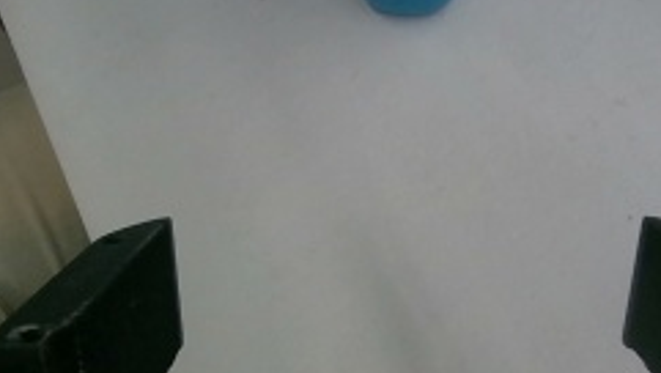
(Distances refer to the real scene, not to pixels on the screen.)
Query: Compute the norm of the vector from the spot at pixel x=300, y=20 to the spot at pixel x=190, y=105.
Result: 6.5 cm
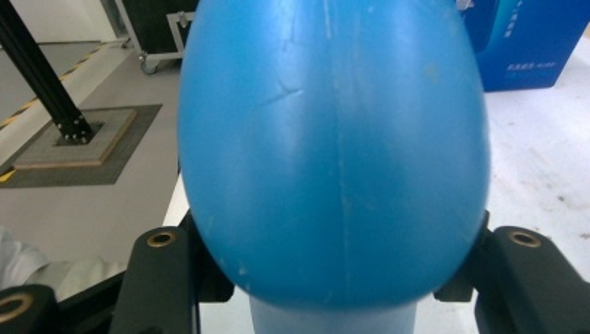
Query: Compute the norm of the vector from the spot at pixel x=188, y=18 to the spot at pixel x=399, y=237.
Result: 193.4 cm
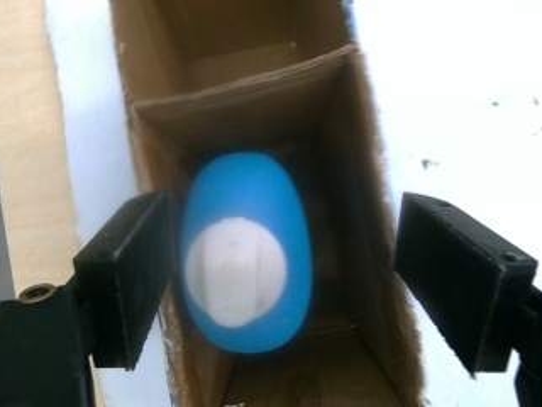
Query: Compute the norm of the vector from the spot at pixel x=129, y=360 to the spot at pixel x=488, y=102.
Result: 33.6 cm
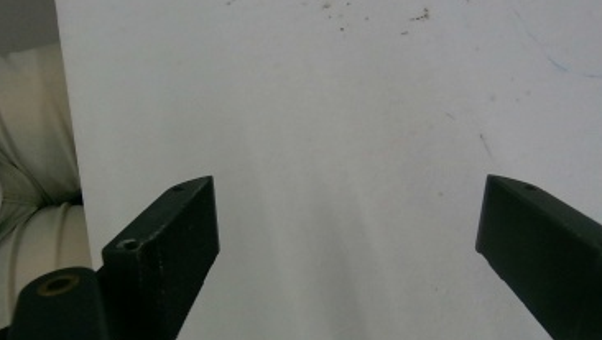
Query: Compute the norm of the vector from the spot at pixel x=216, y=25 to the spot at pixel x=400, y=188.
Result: 16.6 cm
